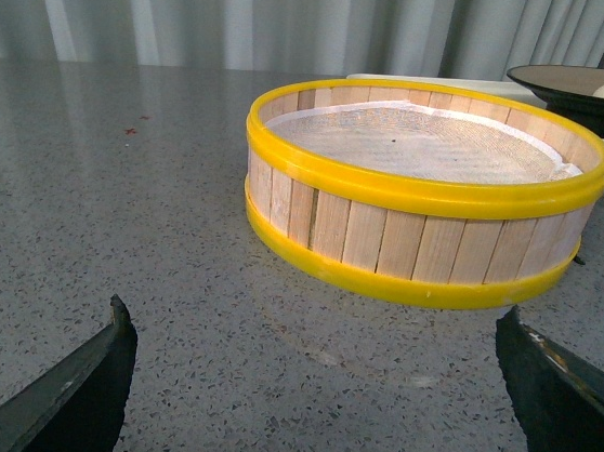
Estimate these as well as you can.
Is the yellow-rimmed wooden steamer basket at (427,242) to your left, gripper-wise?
no

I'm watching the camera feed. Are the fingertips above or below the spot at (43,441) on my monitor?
above

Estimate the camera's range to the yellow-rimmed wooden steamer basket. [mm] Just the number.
200

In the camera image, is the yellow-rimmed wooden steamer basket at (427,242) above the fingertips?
yes

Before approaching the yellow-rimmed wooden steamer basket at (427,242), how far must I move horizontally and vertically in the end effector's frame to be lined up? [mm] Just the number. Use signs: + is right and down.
[62, 31]

